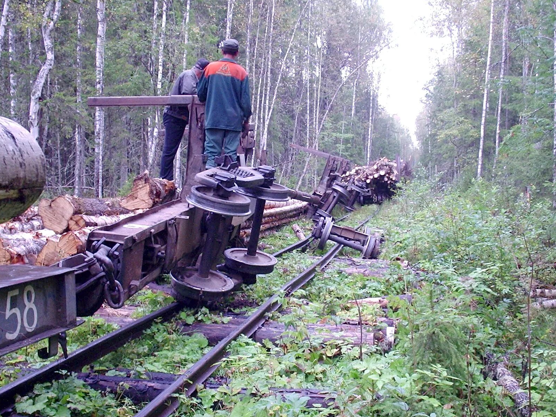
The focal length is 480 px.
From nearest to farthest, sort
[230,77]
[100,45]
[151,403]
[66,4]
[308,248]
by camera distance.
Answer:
[151,403], [230,77], [308,248], [100,45], [66,4]

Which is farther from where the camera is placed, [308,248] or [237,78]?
[308,248]

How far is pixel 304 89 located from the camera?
118 feet

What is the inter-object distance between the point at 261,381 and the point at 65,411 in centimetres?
113

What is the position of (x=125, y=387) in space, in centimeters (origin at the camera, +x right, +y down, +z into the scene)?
(-98, 115, 310)

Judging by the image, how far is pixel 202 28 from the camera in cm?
2067

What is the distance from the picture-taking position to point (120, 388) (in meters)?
3.08

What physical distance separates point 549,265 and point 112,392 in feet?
15.9

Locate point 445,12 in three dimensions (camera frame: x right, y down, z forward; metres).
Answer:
(12.45, -14.59, 36.08)

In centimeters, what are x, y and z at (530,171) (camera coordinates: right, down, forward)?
(623, -91, 1194)

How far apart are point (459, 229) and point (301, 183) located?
22.0m

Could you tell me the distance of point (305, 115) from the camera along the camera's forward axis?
1493 inches

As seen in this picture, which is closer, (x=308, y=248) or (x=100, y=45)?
(x=308, y=248)

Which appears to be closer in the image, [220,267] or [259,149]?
[220,267]

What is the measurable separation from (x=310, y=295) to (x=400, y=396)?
10.4 ft

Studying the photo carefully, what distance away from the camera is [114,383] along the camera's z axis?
3151mm

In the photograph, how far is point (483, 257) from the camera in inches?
218

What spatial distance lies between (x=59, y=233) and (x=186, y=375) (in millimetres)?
3683

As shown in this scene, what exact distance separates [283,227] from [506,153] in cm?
717

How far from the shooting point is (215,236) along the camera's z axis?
174 inches

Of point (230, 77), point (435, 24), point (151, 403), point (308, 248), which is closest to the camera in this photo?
point (151, 403)

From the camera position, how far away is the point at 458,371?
3.06m

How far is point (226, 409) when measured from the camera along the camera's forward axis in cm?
292
